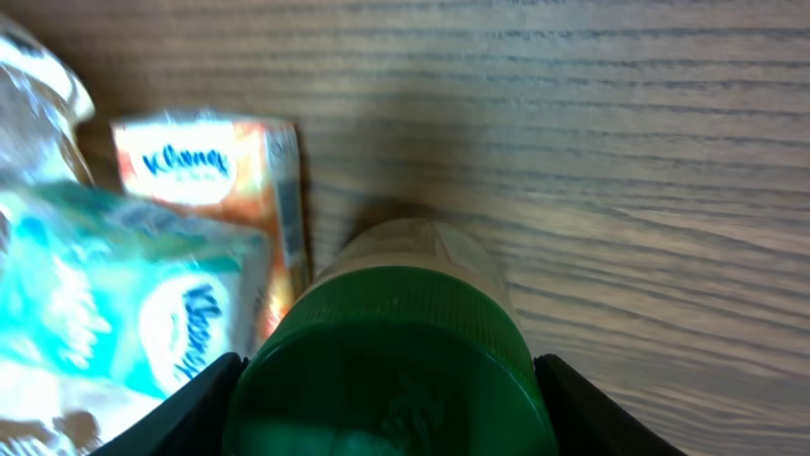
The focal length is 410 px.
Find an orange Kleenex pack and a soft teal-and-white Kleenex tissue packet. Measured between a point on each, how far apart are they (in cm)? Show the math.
Orange Kleenex pack: pixel (206, 160), depth ≈ 12.9 cm
Soft teal-and-white Kleenex tissue packet: pixel (133, 280), depth ≈ 10.3 cm
Offset in the image plane ≈ 3.5 cm
Depth offset = 12.9 − 10.3 = 2.6 cm
Straight-line distance = √(offset in the image plane² + depth offset²) = √(3.5² + 2.6²) = 4.4 cm
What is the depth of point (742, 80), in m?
0.13
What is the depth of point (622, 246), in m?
0.15
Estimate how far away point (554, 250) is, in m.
0.15
